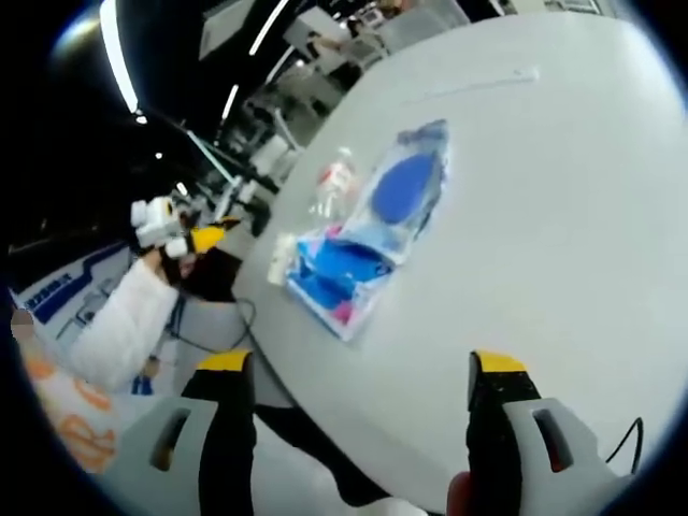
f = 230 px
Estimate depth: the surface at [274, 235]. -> 22.3 inches
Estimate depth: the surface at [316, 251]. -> 11.8 inches
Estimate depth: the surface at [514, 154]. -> 7.7 inches
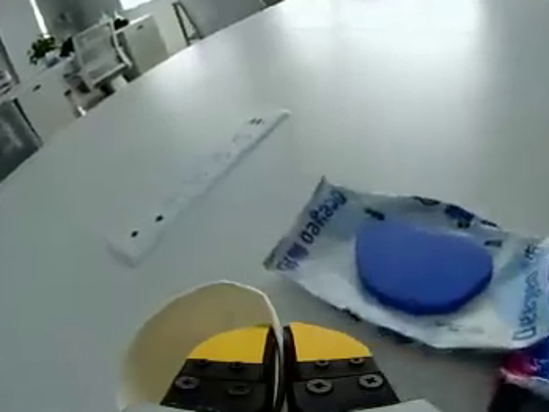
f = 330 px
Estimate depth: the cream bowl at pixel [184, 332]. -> 5.0 inches
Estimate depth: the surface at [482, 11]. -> 26.7 inches
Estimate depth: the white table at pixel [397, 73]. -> 19.0 inches
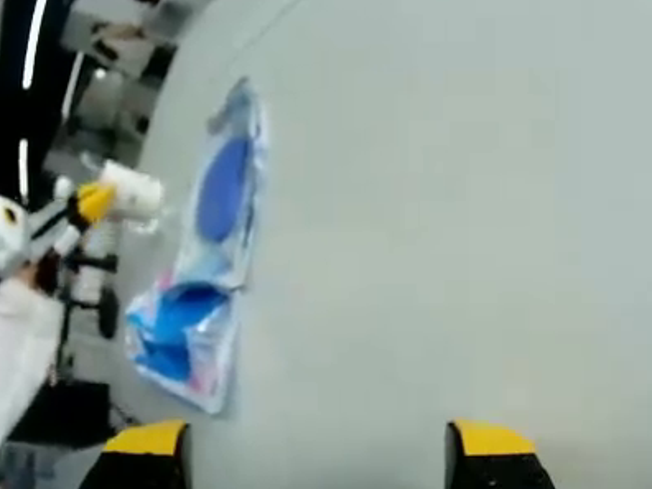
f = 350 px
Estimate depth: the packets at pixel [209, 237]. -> 12.3 inches
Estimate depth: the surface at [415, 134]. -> 7.2 inches
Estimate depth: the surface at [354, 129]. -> 8.6 inches
